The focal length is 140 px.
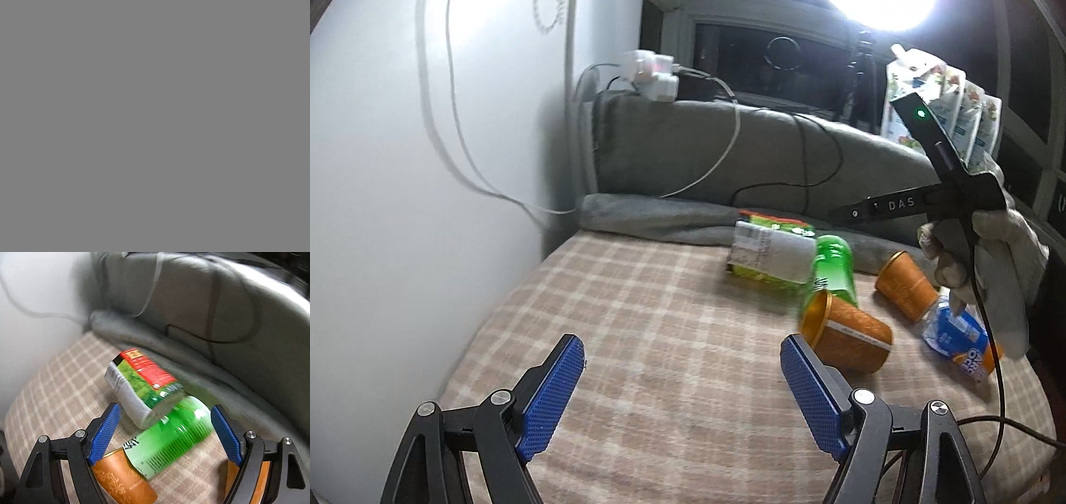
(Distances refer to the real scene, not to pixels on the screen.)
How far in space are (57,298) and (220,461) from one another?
20.09 inches

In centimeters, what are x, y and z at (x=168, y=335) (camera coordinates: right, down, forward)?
(2.5, -8.0, 25.8)

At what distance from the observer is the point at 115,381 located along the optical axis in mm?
185

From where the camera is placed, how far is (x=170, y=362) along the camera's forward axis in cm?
24.0

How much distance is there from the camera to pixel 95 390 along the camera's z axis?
0.256 meters

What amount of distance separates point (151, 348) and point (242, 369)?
162 mm

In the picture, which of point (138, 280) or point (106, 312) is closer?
point (138, 280)

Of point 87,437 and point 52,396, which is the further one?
point 52,396

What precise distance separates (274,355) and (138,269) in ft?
0.805

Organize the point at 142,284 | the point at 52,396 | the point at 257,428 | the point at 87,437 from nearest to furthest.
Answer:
the point at 87,437, the point at 257,428, the point at 142,284, the point at 52,396

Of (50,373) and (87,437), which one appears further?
(50,373)

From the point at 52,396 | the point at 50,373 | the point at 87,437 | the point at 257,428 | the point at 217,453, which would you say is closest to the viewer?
the point at 87,437

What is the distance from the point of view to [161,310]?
22.3 centimetres

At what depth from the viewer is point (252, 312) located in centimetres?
11.2

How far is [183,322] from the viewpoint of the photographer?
0.204 meters

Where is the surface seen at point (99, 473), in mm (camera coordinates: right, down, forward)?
(-64, 109, 124)

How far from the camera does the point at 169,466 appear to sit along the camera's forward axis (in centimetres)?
17.9

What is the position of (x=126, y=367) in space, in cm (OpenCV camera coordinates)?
(-3.7, -1.3, 18.1)

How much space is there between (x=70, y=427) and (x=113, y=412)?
184 mm

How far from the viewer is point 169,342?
24.7 centimetres

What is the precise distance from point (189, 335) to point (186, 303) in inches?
2.12

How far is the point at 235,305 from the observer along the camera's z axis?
4.77 inches

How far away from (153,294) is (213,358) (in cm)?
14.5
